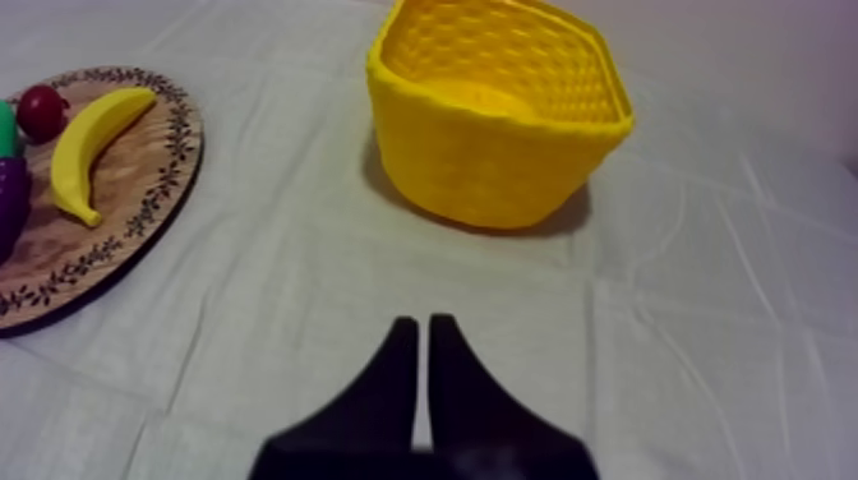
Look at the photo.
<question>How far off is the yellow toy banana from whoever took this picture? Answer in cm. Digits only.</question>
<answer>31.9</answer>
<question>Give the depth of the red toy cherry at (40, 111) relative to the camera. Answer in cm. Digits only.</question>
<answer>31.3</answer>
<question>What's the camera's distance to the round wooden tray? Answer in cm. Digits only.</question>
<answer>32.1</answer>
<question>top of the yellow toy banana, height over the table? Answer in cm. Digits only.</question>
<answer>3.5</answer>
